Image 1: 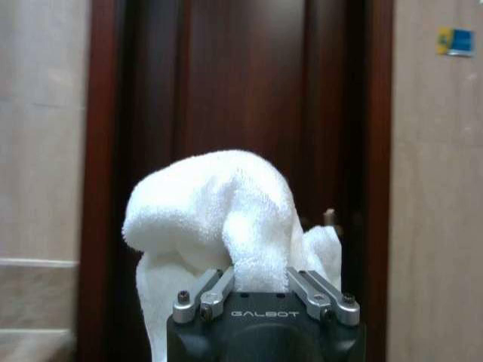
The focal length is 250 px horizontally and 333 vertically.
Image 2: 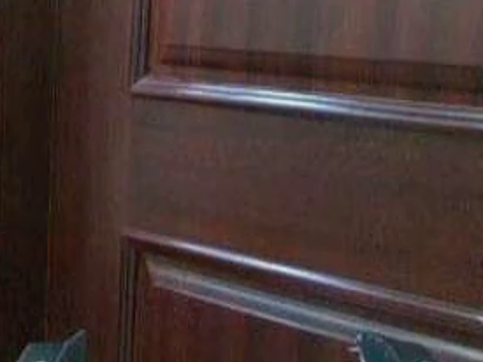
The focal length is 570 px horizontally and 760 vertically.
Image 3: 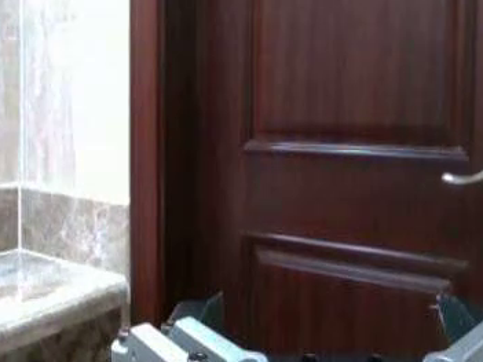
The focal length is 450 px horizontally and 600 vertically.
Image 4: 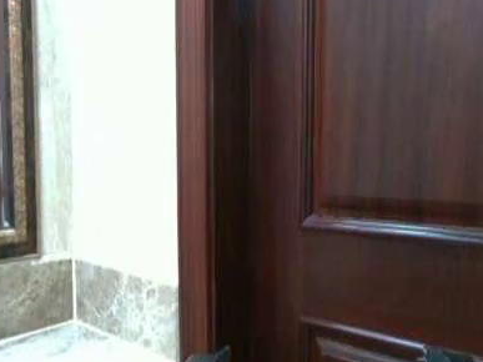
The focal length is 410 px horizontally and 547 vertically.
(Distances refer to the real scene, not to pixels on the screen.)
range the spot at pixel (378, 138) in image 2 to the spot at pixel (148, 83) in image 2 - 25.9 centimetres
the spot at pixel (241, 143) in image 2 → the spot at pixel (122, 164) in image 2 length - 15.2 centimetres
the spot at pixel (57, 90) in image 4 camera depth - 99.6 centimetres
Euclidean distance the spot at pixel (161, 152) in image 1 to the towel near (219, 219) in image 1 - 59.2 centimetres
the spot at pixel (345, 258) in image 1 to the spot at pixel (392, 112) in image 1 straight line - 34.2 centimetres
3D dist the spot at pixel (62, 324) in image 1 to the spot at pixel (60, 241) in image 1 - 14.8 centimetres
